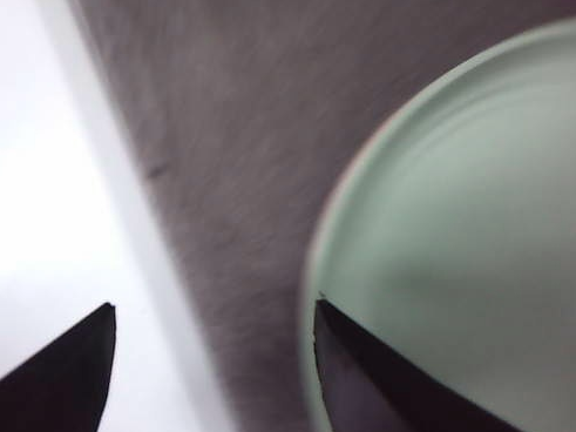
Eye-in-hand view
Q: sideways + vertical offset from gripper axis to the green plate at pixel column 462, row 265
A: Right 9.9 cm / down 3.2 cm.
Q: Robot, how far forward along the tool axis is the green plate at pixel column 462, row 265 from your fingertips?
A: 8.4 cm.
